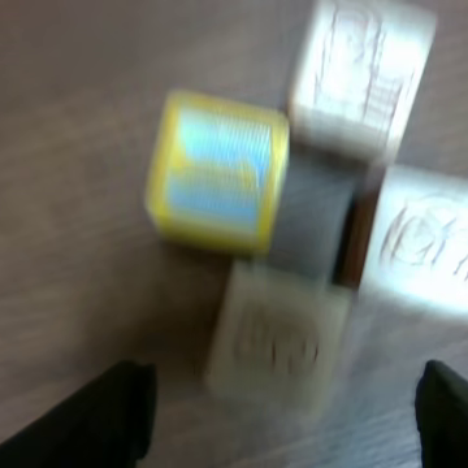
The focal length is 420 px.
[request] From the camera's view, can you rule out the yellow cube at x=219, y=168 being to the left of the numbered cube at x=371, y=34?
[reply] No
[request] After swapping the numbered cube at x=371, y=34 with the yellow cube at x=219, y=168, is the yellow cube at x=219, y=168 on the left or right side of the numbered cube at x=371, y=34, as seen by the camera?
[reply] Right
